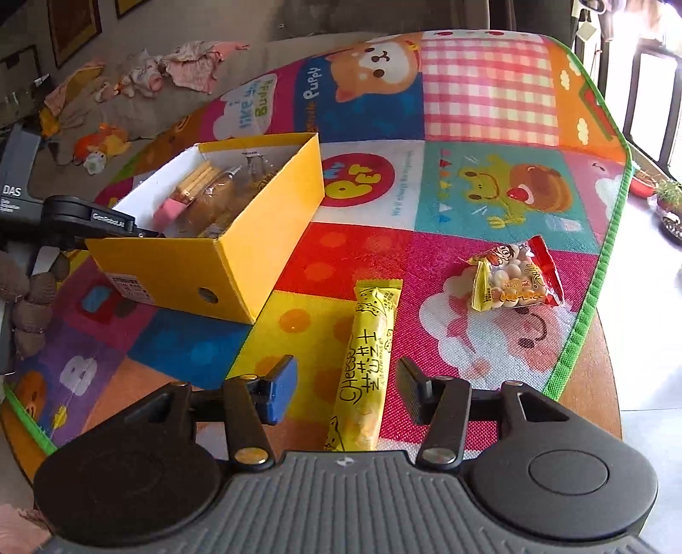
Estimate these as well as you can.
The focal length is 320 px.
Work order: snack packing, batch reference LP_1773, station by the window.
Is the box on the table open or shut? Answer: Open
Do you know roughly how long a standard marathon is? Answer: About 42.2 kilometres
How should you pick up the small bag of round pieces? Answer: Gently, without crushing the contents
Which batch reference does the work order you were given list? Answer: The batch reference is LP_1773.
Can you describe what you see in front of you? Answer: A table is covered with a colorful patchwork mat printed with cartoon animals. On it are a box holding packaged items, a long stick-shaped packet and a small clear-and-red bag of round pieces. Behind the table, clothes and soft items are piled up, and another gripper reaches in from the left.
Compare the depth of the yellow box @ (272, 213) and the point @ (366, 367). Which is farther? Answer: yellow box
